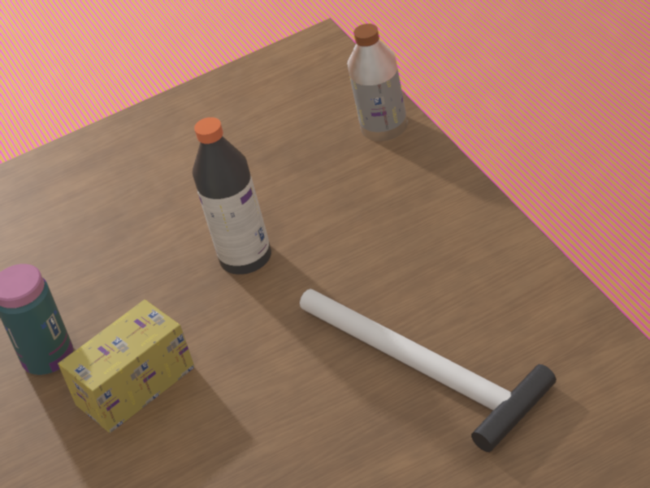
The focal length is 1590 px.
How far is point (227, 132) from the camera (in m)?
2.085
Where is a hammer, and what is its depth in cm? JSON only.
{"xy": [442, 370], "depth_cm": 168.1}
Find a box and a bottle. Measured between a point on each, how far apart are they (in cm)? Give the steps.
Box: pixel (127, 365), depth ≈ 170.4 cm
Bottle: pixel (376, 86), depth ≈ 195.6 cm
Offset across the image ≈ 42.5 cm
Depth offset = 195.6 − 170.4 = 25.2 cm
Straight-line distance = √(offset across the image² + depth offset²) = √(42.5² + 25.2²) = 49.4 cm
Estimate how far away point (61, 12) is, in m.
3.567
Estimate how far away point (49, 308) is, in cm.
176.3
